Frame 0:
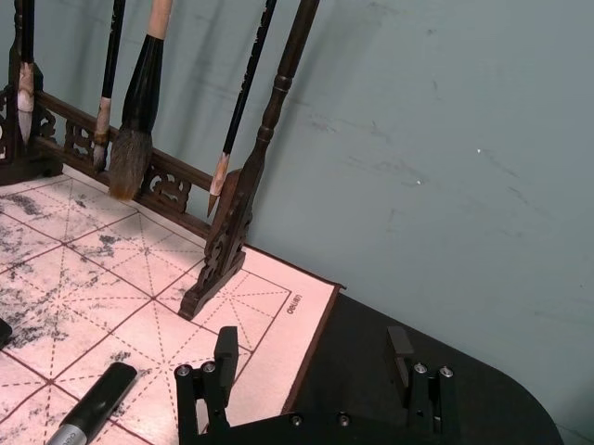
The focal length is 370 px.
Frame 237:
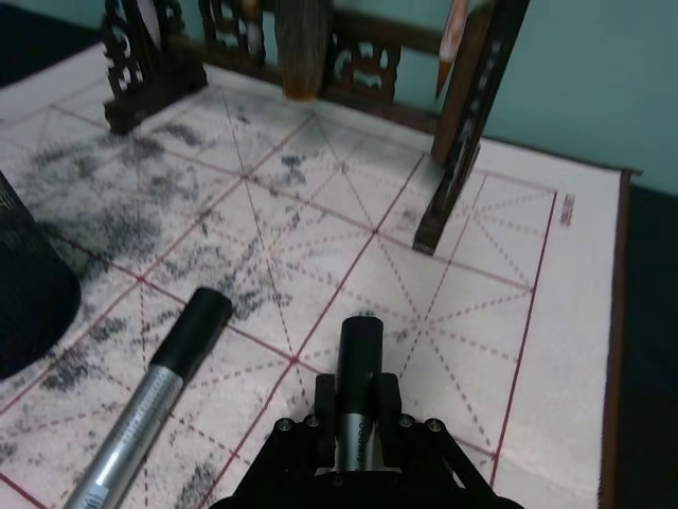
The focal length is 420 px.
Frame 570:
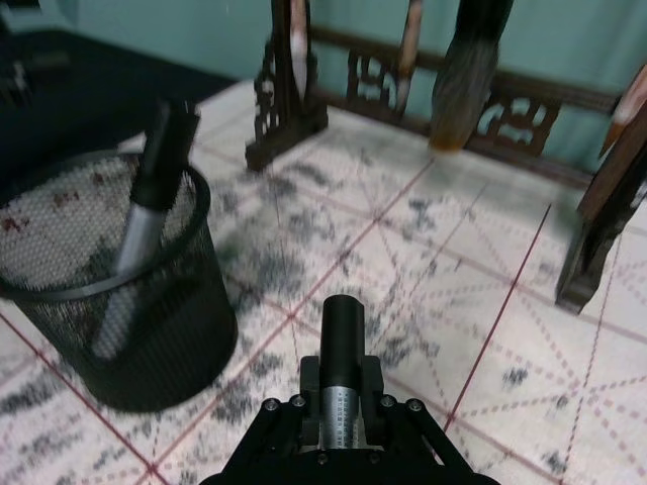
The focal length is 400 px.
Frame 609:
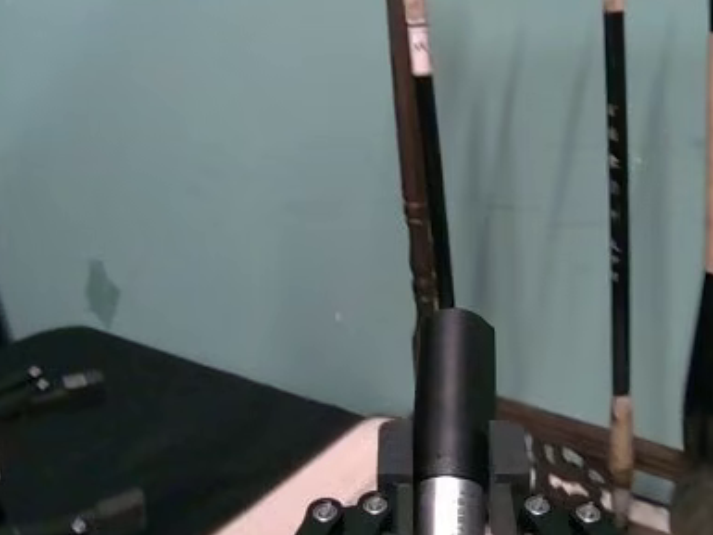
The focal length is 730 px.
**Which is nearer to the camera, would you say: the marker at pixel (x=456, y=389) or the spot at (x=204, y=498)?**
marker at pixel (x=456, y=389)

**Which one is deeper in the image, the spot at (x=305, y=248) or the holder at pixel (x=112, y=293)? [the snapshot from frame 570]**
spot at (x=305, y=248)

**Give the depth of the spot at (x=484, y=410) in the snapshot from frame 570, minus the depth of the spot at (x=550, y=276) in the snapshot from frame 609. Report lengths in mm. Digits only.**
-240

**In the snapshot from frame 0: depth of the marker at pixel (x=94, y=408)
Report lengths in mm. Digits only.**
208

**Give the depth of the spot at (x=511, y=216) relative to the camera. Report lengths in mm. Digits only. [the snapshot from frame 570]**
293

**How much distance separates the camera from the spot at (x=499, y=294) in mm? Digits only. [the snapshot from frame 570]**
241

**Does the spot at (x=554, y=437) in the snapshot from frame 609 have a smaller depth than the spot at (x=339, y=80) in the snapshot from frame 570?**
yep

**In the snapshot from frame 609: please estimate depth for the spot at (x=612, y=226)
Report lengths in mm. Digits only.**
270

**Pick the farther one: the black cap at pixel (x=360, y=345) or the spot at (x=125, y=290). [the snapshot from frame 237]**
spot at (x=125, y=290)

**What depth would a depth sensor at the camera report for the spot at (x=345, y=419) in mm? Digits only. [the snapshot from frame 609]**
562

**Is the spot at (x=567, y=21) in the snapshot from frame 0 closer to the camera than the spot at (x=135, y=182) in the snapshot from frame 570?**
nope

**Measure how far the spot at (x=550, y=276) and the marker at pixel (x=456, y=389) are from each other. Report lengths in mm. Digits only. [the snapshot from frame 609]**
281

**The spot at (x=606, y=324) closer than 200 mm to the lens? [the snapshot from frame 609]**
nope

